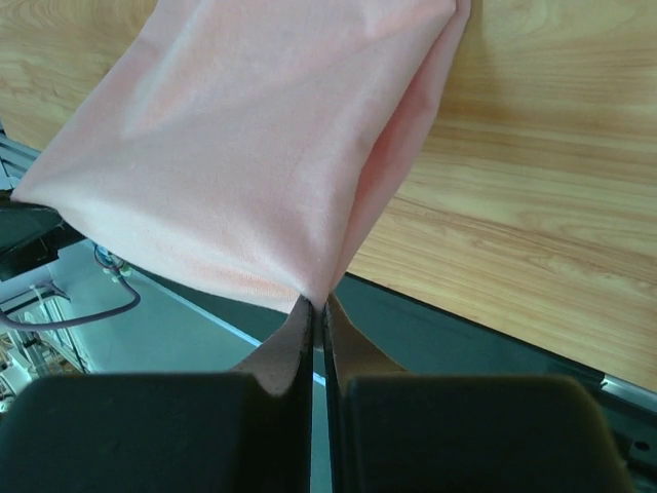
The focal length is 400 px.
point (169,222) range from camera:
0.169 m
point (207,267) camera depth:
0.167 m
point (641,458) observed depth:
0.211 m
